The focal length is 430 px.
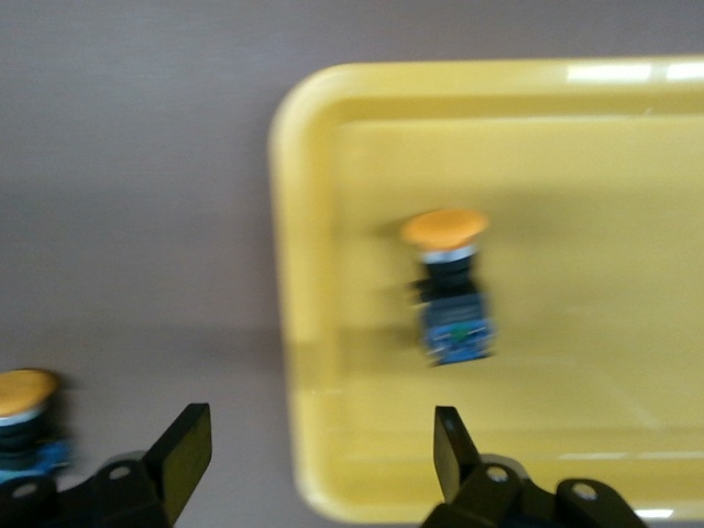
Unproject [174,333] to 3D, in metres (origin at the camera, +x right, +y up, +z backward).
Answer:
(-0.109, -0.041, -0.257)

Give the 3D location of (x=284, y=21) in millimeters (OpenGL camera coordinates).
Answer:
(-34, 118, -205)

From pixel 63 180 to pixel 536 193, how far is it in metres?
0.256

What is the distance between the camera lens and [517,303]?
0.818ft

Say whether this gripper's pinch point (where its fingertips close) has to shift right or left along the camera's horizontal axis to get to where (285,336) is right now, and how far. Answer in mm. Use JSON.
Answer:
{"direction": "left", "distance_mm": 31}

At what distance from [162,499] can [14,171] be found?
208 millimetres

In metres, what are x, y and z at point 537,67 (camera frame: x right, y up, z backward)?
(0.081, 0.088, -0.188)

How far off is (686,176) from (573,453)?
0.186m

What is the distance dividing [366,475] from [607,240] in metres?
0.208

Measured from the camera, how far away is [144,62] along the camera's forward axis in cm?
21.1

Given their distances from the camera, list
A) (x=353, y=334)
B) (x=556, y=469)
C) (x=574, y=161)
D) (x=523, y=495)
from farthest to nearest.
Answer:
(x=556, y=469) > (x=353, y=334) > (x=574, y=161) > (x=523, y=495)

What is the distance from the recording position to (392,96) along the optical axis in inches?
7.48

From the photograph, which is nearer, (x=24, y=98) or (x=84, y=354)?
(x=24, y=98)

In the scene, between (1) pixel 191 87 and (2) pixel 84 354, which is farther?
(2) pixel 84 354

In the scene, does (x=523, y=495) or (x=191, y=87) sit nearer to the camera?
(x=523, y=495)

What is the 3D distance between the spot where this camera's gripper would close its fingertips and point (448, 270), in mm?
93

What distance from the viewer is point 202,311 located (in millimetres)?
253

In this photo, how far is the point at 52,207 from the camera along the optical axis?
0.765 ft

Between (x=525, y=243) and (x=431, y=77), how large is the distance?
0.106 meters

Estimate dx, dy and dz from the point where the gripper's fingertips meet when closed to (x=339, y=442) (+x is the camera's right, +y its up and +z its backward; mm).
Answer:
(1, -56, -115)

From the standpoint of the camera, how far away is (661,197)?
0.229m

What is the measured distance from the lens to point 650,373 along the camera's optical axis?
0.263 metres

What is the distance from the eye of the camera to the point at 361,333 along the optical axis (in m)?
0.256

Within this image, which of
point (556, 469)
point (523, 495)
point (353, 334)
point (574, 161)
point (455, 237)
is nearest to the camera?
point (523, 495)

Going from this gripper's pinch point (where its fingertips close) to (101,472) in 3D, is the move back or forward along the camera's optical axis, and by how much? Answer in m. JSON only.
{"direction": "back", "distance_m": 0.055}

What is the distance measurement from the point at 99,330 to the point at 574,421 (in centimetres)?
30.6

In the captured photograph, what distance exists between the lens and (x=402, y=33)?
206 millimetres
